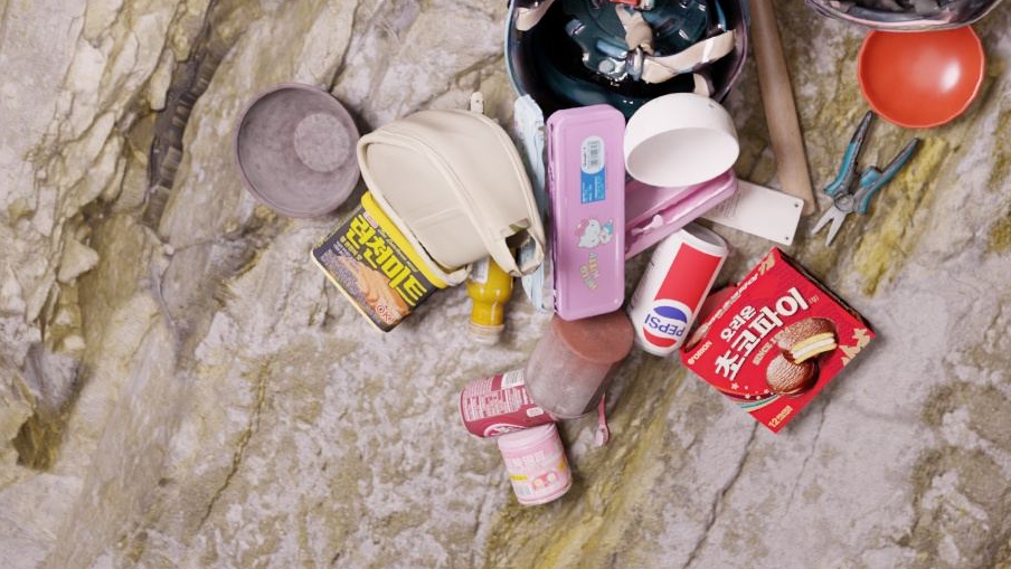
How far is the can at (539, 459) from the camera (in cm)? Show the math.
Edges: (524, 429), (548, 502)
True span ≈ 8.6 cm
Span in pixels = √((548 − 524)² + (502 − 429)²) = 77 px
Focal length ≈ 1030 px
Depth = focal length × true span / span in pixels = 1030 × 8.6 / 77 = 115.0 cm
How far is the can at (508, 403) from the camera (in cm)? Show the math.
Edges: (468, 432), (550, 414)
True span ≈ 9.2 cm
Span in pixels = √((550 − 468)² + (432 − 414)²) = 84 px
Depth = focal length × true span / span in pixels = 1030 × 9.2 / 84 = 112.8 cm
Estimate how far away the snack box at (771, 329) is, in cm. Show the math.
Edges: (824, 284), (726, 396)
True span ≈ 15.6 cm
Span in pixels = √((824 − 726)² + (396 − 284)²) = 149 px
Depth = focal length × true span / span in pixels = 1030 × 15.6 / 149 = 107.8 cm
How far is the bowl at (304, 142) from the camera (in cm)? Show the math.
Edges: (298, 83), (299, 218)
True span ≈ 14.6 cm
Span in pixels = √((299 − 298)² + (218 − 83)²) = 135 px
Depth = focal length × true span / span in pixels = 1030 × 14.6 / 135 = 111.4 cm
